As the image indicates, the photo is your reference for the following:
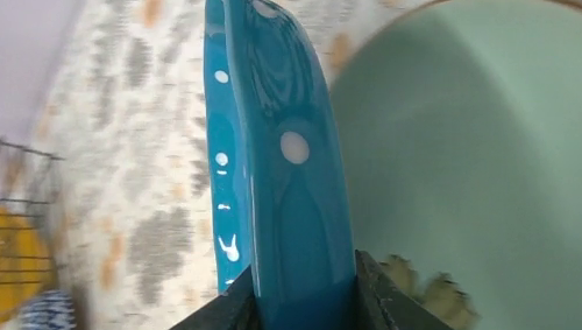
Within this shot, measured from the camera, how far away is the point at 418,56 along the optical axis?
10.37 inches

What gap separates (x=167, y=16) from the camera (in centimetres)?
50.2

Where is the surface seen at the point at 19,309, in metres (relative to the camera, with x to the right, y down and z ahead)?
(-0.332, 0.177, 0.617)

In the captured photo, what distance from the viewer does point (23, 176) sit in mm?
875

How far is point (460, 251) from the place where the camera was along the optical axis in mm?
230

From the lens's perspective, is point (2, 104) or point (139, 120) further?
point (2, 104)

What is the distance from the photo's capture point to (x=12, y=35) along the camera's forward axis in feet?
2.356

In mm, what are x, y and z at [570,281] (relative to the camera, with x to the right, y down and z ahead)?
(112, 46, 192)

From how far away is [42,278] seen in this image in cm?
66.4

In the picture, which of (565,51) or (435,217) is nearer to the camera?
(565,51)

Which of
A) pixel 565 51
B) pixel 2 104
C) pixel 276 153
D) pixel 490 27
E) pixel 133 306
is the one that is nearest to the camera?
pixel 276 153

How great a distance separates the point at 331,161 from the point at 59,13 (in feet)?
2.322

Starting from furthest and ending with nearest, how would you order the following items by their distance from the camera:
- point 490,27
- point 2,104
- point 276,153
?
point 2,104, point 490,27, point 276,153

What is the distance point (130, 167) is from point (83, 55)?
0.772 feet

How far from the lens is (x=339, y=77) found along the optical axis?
0.297 metres

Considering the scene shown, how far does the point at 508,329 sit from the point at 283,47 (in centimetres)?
15.9

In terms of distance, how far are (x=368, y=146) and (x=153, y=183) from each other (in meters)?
0.275

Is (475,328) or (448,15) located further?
(448,15)

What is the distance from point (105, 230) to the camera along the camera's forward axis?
1.884ft

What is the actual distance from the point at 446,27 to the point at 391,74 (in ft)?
0.122

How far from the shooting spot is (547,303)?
0.197 m

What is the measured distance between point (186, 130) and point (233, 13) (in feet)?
1.077

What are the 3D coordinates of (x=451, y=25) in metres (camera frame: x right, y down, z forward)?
(0.080, -0.069, 0.250)
